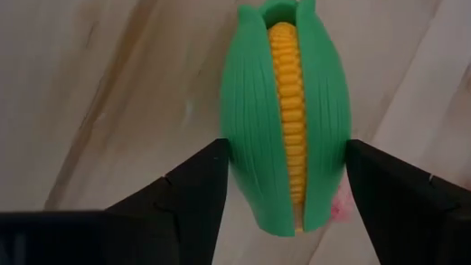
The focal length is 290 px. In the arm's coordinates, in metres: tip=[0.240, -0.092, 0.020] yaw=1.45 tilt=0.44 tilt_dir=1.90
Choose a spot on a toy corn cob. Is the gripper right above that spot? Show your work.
Toy corn cob: at (286, 124)
Going straight down, the gripper lands at: (287, 155)
Error right in the image ≈ -0.005 m
Error up in the image ≈ 0.015 m
Image right, in the arm's axes = (cos(yaw), sin(yaw)) = (cos(1.45), sin(1.45)) = (0.121, 0.993)
Image up, in the arm's axes = (-sin(yaw), cos(yaw)) = (-0.993, 0.121)
Move = error right × image right + error up × image up = -0.005 × (0.121, 0.993) + 0.015 × (-0.993, 0.121) = (-0.015, -0.003) m
Goal = tip + move = (0.240, -0.092) + (-0.015, -0.003) = (0.225, -0.095) m
Distance to move = √((-0.015)² + (-0.003)²) = 0.015 m
Lined up (within 0.02 m)? 0.015 < 0.02, so yes
